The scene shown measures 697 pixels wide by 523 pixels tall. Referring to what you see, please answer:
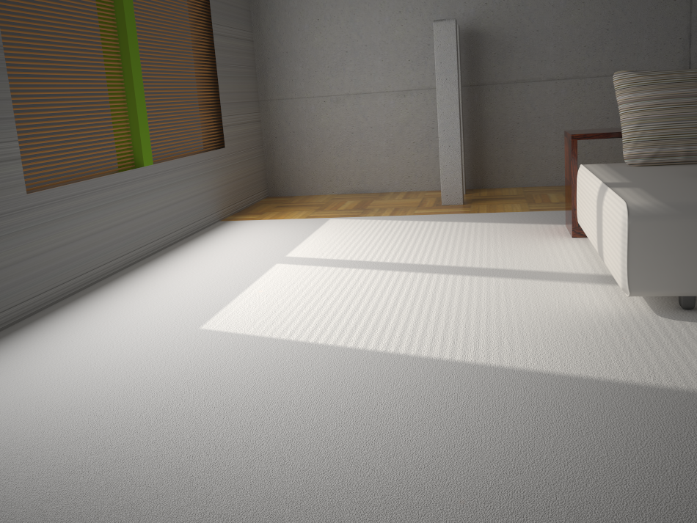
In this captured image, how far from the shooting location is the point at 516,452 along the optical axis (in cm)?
198

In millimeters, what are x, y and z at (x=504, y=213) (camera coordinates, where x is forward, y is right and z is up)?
(5476, 1324, 405)

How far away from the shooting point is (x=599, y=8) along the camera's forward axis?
6184 millimetres

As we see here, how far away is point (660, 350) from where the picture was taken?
2593 millimetres

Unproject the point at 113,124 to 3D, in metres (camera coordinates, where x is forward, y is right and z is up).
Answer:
(4.53, -1.66, 0.97)

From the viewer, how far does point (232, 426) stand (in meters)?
2.26

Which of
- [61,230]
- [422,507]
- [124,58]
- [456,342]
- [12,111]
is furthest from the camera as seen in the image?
[124,58]

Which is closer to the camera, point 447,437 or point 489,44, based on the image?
point 447,437

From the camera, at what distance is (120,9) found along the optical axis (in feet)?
14.8

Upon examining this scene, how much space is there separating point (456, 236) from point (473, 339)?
2027mm

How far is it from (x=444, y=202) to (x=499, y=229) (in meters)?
1.20

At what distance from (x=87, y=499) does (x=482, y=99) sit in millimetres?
5701

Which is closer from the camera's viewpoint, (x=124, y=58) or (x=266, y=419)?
(x=266, y=419)

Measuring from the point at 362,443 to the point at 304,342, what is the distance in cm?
92

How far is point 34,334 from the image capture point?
11.0 feet

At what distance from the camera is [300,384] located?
2540 millimetres

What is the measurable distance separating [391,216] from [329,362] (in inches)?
125

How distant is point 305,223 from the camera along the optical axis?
5.70 metres

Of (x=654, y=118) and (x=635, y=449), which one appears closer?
(x=635, y=449)

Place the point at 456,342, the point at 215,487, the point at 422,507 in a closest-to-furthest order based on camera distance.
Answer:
the point at 422,507 → the point at 215,487 → the point at 456,342

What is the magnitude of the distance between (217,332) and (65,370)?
678 mm

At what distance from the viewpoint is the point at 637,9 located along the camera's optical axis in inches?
241

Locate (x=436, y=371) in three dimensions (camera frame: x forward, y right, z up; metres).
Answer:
(2.56, 0.34, -0.43)
